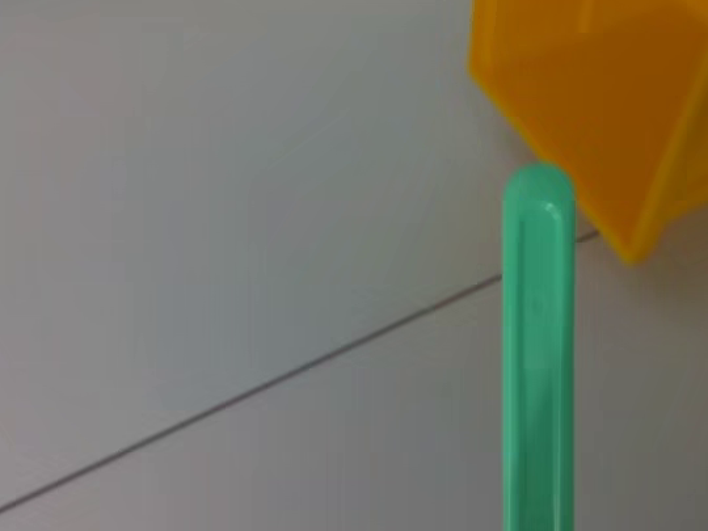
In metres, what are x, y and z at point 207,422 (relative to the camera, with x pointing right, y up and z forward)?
(-0.068, -0.074, 0.372)

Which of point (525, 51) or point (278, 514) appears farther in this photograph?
point (525, 51)

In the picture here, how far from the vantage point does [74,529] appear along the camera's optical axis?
1.155ft

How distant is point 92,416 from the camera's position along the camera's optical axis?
380mm

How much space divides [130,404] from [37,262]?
107 mm

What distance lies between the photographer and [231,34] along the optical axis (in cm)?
51.8

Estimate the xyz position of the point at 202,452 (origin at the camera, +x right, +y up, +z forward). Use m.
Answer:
(-0.069, -0.086, 0.365)

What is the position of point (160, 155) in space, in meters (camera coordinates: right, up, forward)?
(-0.113, 0.064, 0.466)

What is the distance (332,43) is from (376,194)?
0.125 m

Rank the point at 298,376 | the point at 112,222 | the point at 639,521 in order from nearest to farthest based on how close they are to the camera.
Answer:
the point at 639,521 < the point at 298,376 < the point at 112,222

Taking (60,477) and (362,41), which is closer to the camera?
(60,477)

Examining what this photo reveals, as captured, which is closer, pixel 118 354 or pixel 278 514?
pixel 278 514

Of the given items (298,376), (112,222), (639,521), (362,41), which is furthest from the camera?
(362,41)

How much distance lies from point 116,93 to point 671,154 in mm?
341

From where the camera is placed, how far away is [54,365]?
39.8cm

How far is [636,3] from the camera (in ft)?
1.340

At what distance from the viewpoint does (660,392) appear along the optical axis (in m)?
0.360

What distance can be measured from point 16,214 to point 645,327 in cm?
34.1

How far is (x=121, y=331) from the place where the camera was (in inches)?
15.91

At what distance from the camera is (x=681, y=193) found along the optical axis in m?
0.321

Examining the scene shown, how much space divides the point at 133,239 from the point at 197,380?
0.097 m

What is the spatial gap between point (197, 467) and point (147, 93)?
9.69 inches

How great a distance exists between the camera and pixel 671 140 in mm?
285
